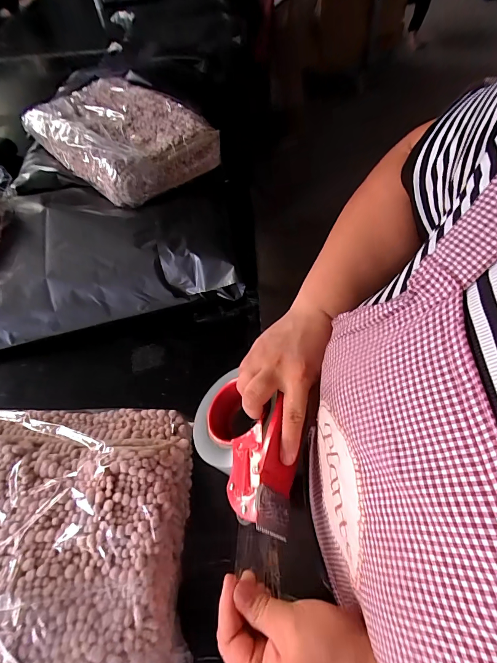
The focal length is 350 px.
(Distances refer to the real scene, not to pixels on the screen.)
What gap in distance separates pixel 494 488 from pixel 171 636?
1.077 ft

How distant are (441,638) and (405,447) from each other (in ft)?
0.282

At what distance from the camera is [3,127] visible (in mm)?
1149

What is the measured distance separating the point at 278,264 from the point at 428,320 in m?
1.245

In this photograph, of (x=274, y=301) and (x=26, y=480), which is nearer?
(x=26, y=480)

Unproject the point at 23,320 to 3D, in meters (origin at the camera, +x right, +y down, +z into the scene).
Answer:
(-0.359, -0.018, 0.556)

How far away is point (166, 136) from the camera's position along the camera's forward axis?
645 mm

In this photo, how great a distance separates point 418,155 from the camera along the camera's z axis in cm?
33.7

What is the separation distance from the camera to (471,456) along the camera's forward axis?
172 millimetres

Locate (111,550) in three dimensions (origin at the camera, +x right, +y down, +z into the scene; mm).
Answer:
(-136, 217, 345)

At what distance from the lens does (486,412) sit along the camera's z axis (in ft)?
0.561

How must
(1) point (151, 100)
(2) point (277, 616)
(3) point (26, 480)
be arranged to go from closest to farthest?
(2) point (277, 616)
(3) point (26, 480)
(1) point (151, 100)

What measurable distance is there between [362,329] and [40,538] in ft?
1.233

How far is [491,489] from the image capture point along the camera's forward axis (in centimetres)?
16.0

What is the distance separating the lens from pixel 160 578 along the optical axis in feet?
1.119

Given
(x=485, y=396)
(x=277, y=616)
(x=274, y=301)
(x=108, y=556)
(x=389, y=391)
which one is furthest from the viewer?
(x=274, y=301)

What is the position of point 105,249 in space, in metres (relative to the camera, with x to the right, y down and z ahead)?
(-0.229, -0.131, 0.557)

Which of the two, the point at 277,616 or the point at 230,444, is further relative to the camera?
the point at 230,444

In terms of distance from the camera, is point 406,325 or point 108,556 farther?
point 108,556

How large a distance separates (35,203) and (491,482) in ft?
2.475

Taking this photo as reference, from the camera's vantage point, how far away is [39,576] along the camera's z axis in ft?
1.099

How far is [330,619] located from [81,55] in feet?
5.522

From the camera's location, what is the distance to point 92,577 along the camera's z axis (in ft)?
1.095
